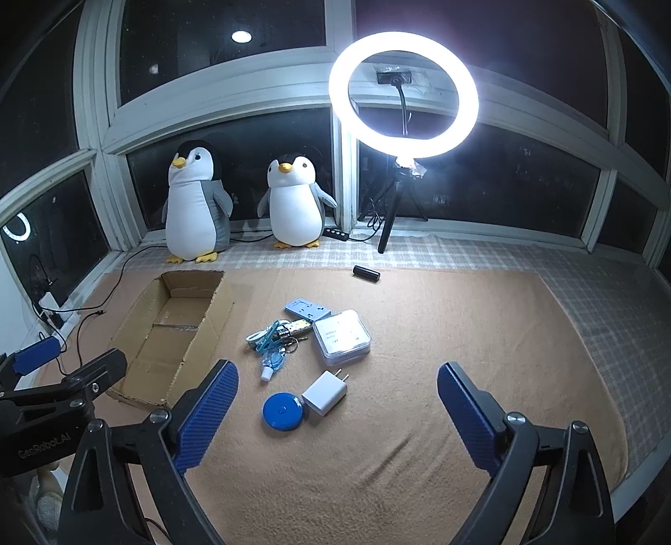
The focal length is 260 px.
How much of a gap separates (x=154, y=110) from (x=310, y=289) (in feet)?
2.008

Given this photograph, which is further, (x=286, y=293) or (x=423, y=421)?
(x=286, y=293)

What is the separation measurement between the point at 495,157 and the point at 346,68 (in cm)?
44.9

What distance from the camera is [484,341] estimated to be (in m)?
0.365

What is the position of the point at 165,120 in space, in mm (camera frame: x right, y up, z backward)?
(-420, 418, -428)

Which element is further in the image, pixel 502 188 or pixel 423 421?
pixel 502 188

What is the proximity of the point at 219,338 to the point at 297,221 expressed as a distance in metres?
0.298

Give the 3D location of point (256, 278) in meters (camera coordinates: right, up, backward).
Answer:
(-0.163, 0.026, -0.508)

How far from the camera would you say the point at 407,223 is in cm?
65.4

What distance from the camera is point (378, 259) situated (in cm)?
54.9

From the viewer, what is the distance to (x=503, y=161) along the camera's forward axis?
20.49 inches

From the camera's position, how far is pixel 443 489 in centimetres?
20.6

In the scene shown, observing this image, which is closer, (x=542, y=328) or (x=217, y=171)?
(x=542, y=328)

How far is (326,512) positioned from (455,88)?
24.04 inches

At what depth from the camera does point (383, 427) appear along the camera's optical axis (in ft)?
0.906

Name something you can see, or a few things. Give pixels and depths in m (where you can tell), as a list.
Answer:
- clear square case [342, 336]
- black cylinder [365, 273]: 0.492 m
- tripod [402, 92]: 0.365 m
- open cardboard box [167, 331]: 0.389 m
- blue round disc [282, 412]: 0.283 m
- white charger plug [324, 392]: 0.294 m

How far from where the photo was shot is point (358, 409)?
297 mm

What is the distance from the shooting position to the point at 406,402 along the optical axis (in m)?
0.300
